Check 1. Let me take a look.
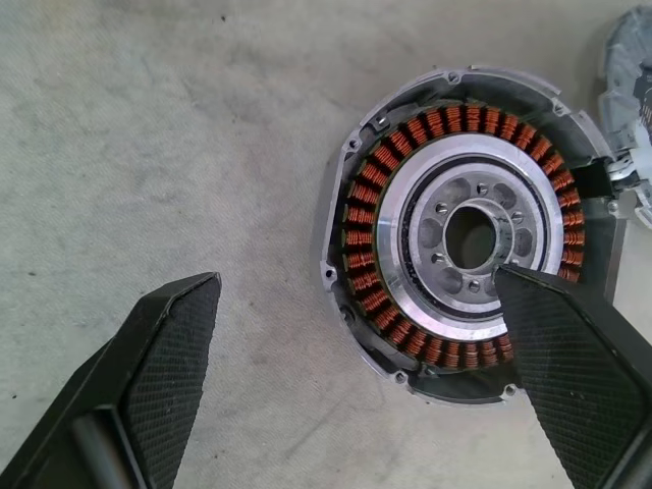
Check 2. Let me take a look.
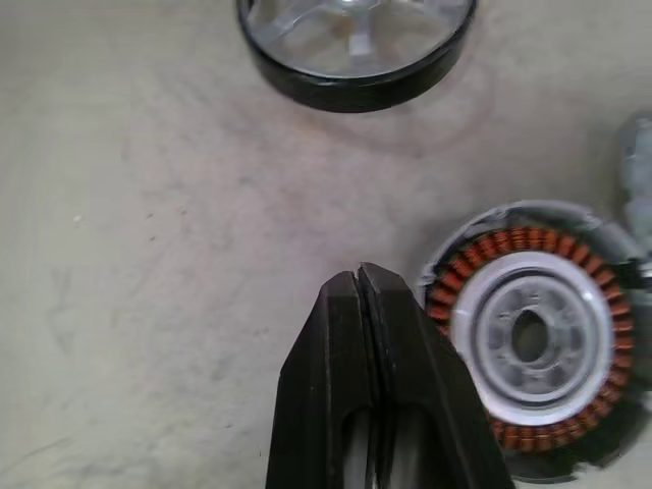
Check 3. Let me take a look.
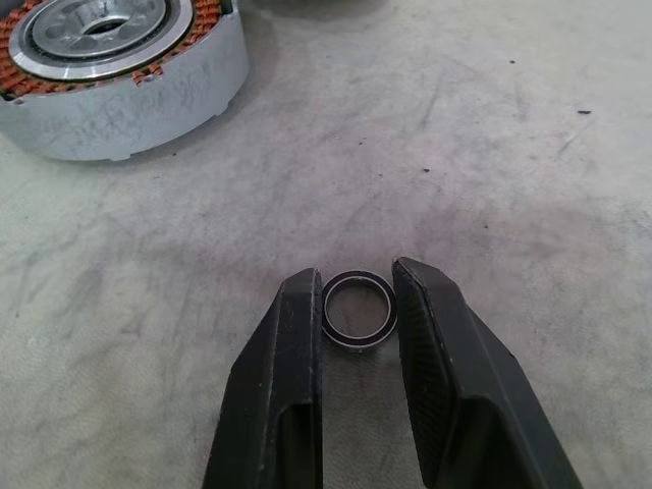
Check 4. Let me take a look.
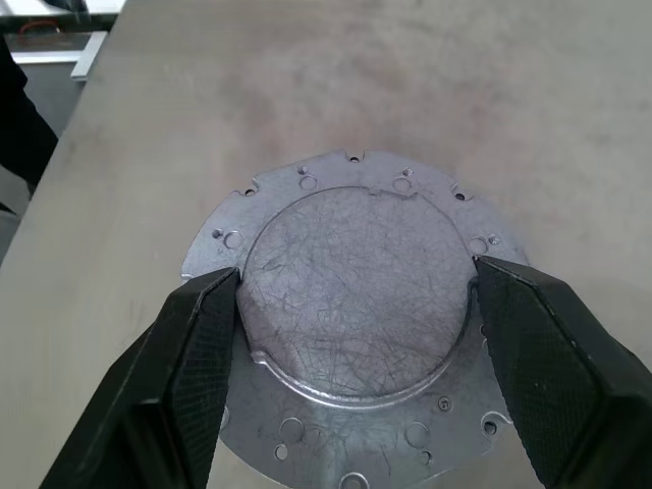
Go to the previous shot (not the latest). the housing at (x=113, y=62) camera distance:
12.5 centimeters
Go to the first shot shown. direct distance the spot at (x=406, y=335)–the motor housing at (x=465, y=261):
3.5 centimeters
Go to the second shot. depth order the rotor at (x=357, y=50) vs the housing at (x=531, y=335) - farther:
The rotor
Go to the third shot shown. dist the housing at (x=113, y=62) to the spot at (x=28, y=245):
6.2 centimeters
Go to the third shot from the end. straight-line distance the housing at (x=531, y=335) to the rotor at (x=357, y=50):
12.8 centimeters
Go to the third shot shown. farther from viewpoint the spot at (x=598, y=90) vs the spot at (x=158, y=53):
The spot at (x=598, y=90)
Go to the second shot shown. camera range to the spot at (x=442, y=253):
14.0 centimeters
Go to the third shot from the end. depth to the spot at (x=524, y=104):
17.3 centimeters
